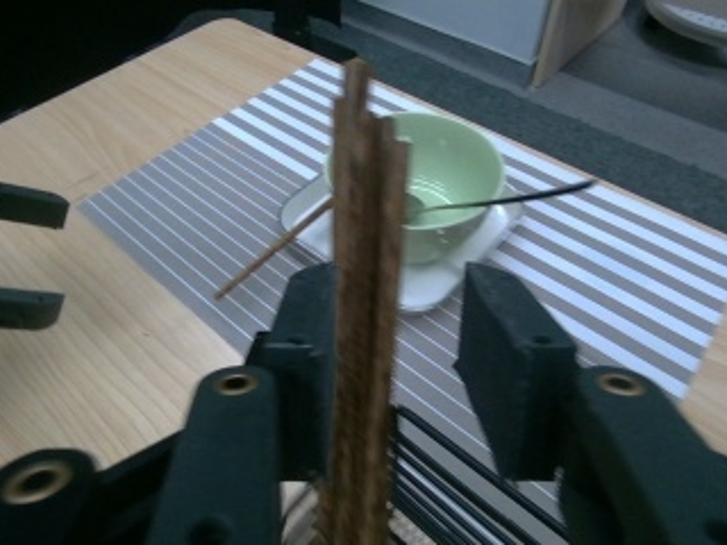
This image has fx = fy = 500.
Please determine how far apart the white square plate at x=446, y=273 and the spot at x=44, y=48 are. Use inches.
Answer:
roughly 58.8 inches
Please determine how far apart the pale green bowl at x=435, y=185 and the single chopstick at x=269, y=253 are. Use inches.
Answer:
roughly 5.5 inches
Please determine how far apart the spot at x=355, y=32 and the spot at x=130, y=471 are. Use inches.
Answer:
roughly 76.6 inches
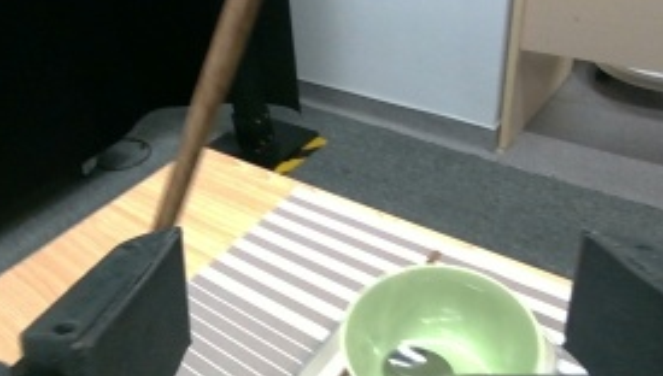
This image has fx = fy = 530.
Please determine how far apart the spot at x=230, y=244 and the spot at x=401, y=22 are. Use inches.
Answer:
roughly 50.3 inches
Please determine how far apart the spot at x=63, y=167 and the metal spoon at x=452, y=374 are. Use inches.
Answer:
roughly 59.0 inches
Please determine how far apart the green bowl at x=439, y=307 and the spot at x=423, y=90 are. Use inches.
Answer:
roughly 55.2 inches
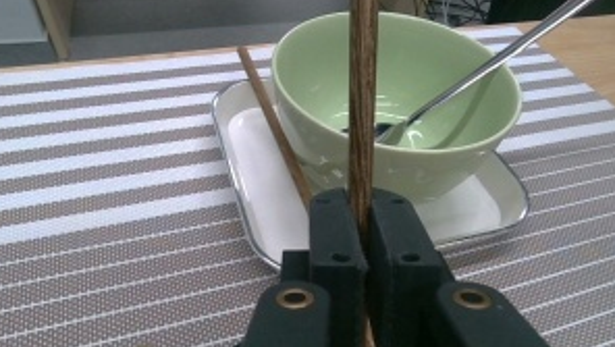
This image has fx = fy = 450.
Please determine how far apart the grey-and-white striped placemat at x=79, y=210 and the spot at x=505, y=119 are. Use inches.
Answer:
roughly 8.5 inches
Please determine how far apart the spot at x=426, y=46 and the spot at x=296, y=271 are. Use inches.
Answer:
roughly 8.3 inches
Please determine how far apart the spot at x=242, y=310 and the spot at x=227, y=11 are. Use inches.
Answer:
roughly 62.9 inches
